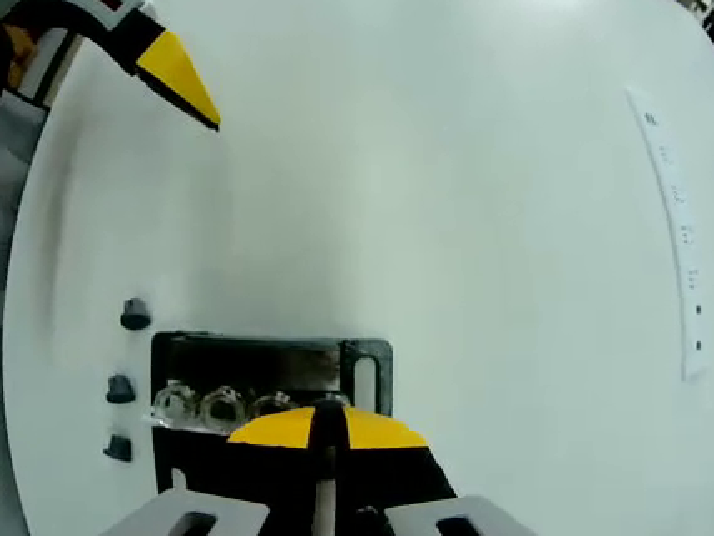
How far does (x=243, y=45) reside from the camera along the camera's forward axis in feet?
0.760

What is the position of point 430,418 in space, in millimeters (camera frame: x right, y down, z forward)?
(44, 88, 191)

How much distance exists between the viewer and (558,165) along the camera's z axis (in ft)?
0.761

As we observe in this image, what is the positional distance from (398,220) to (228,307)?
113 mm

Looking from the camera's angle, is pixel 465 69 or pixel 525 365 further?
pixel 465 69

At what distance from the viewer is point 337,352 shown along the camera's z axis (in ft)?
0.499

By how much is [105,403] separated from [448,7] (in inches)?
16.77

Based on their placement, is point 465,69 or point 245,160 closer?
point 245,160

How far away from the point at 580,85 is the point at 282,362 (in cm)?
34.2

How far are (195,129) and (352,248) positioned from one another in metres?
0.138

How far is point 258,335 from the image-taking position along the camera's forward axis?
0.630ft

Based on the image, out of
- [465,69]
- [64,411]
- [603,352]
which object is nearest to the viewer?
[64,411]

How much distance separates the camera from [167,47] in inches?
4.30

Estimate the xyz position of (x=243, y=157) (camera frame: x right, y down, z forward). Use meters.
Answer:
(-0.073, -0.071, 0.212)

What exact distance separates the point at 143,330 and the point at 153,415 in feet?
0.225

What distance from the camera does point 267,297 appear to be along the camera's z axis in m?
0.197

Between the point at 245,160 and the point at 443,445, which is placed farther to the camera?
the point at 245,160

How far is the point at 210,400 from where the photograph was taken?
0.444 ft

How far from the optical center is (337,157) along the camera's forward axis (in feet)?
0.712

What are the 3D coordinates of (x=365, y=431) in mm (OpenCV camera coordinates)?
(3, 47, 94)

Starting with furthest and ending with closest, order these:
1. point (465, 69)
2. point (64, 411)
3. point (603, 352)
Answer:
point (465, 69) → point (603, 352) → point (64, 411)

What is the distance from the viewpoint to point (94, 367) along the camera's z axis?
177 millimetres

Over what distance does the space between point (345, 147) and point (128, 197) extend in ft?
0.499
